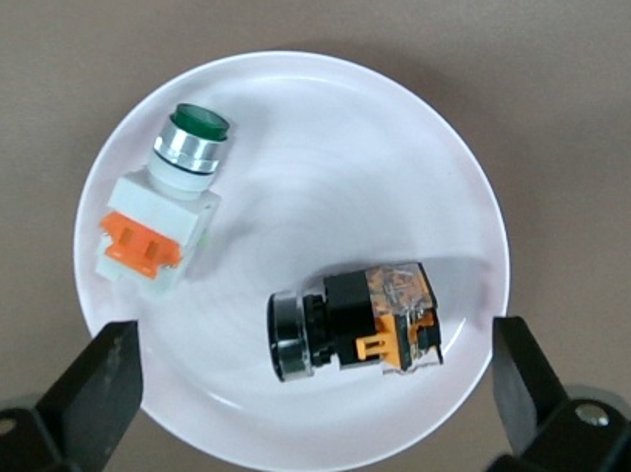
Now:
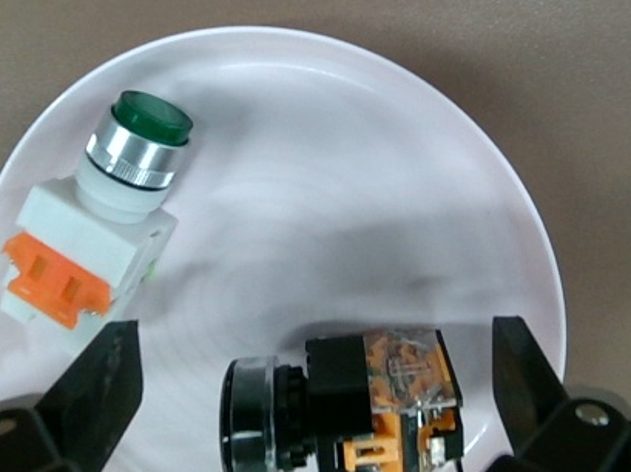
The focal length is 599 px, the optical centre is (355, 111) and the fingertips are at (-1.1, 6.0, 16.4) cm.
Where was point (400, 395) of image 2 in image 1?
[393, 304]
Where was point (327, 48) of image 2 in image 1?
[324, 63]
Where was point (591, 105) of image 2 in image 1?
[519, 90]
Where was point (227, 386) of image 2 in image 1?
[270, 309]
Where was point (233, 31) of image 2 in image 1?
[254, 56]
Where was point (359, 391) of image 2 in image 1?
[364, 304]
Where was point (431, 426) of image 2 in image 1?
[416, 324]
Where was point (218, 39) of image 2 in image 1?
[243, 61]
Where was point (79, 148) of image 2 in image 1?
[149, 147]
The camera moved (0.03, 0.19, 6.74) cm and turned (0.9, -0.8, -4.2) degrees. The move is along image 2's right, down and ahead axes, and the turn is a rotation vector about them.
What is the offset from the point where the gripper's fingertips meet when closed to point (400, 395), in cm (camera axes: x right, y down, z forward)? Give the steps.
Same point in image 1: (393, 304)
Lens distortion: small
With the camera's turn undone = (393, 304) rotated by (-0.9, 0.8, 4.2) degrees = (387, 317)
Shift in y = 317 - 395 = -78 px
Pixels from centre = 317 - 111 = 206 px
Depth = (focal length * move down - pixels from centre * move ahead) / shift = (599 * 0.19 - 206 * 6.74) / (-78) = (113.81 - 1388.44) / (-78) = -1274.63 / (-78) = 16.3 cm
Right of the camera = (x - centre x) * depth / focal length = (400 - 355) * 16.3 / 599 = 1.2 cm
Down from the camera = (y - centre y) * depth / focal length = (395 - 111) * 16.3 / 599 = 7.7 cm
Offset = (right, down, depth) - fingertips = (1.2, 7.7, 16.3) - (-1.1, 6.0, 16.4) = (2.3, 1.7, -0.1) cm
Would closing now pinch that exact spot? no
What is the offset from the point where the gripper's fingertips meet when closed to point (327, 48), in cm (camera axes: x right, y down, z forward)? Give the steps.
Same point in image 1: (324, 63)
Lens distortion: small
With the camera's turn undone = (324, 63) rotated by (-0.9, 0.8, 4.2) degrees = (336, 71)
Shift in y = 71 - 48 = 23 px
Pixels from centre = 71 - 111 = -40 px
Depth = (focal length * move down - pixels from centre * move ahead) / shift = (599 * 0.19 - (-40) * 6.74) / 23 = (113.81 - (-269.6)) / 23 = 383.41 / 23 = 16.7 cm
Right of the camera = (x - centre x) * depth / focal length = (327 - 355) * 16.7 / 599 = -0.8 cm
Down from the camera = (y - centre y) * depth / focal length = (48 - 111) * 16.7 / 599 = -1.8 cm
Offset = (right, down, depth) - fingertips = (-0.8, -1.8, 16.7) - (-1.1, 6.0, 16.4) = (0.3, -7.8, 0.3) cm
Would closing now pinch that exact spot? no
